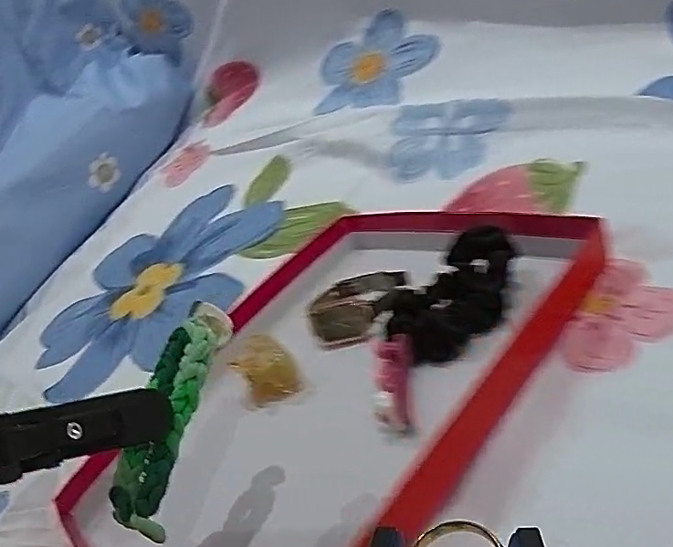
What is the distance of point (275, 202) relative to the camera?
528mm

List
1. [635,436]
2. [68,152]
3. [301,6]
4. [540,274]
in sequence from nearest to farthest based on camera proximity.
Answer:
[635,436] < [540,274] < [301,6] < [68,152]

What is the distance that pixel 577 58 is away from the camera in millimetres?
445

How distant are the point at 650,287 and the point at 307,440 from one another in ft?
0.62

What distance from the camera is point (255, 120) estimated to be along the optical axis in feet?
2.21

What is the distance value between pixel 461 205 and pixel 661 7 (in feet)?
0.87

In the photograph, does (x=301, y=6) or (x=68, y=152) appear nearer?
(x=301, y=6)

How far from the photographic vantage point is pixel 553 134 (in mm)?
398

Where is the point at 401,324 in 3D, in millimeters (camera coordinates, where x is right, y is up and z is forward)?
(34, -27, 296)

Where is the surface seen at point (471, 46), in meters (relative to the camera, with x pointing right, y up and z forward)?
(0.120, 0.228, 0.513)

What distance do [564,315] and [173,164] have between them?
0.60 m

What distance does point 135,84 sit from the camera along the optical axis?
768 mm

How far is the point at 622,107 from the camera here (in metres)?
0.37

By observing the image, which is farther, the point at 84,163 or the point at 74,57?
the point at 74,57

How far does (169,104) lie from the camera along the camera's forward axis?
2.563 ft

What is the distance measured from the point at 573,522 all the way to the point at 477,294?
0.432 ft

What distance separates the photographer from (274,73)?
69.3 cm

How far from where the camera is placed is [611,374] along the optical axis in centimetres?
21.9

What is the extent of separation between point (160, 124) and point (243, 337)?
0.52 m

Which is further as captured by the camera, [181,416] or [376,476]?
[376,476]

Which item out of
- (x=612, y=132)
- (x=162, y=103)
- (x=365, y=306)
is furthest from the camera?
(x=162, y=103)

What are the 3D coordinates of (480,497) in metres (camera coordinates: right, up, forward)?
(0.055, -0.086, 0.199)

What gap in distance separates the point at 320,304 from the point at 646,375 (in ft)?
0.69
